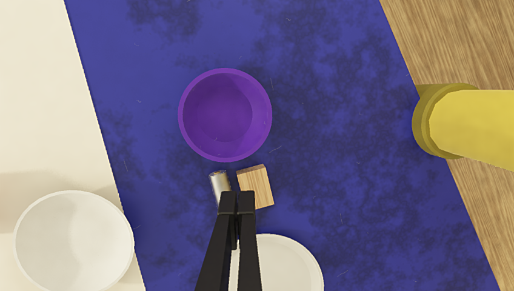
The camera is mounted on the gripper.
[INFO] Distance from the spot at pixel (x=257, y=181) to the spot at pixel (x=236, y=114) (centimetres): 7.8
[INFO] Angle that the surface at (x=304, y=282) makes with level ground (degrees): 0
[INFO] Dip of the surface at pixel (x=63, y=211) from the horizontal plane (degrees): 16
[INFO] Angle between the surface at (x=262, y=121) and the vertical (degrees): 29
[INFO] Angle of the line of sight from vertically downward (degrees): 12
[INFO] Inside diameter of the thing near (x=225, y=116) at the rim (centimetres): 8.8
